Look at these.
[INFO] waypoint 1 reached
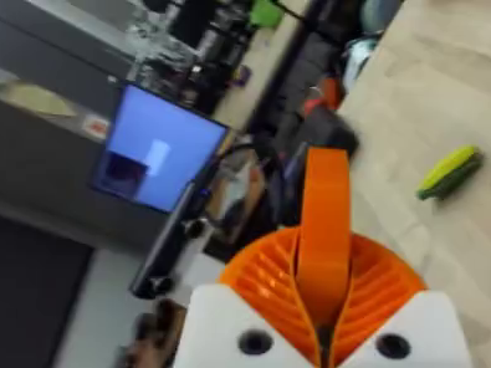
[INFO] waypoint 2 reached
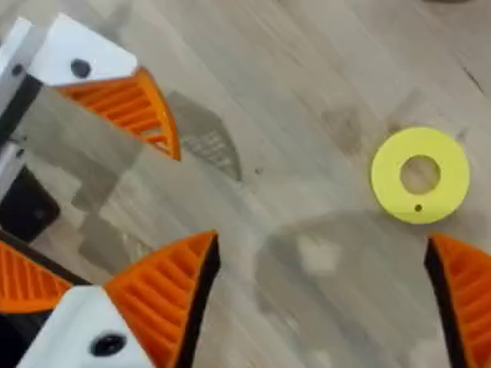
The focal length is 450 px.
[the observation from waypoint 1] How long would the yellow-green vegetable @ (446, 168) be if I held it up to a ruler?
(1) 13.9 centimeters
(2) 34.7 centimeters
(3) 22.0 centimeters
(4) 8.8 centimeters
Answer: (4) 8.8 centimeters
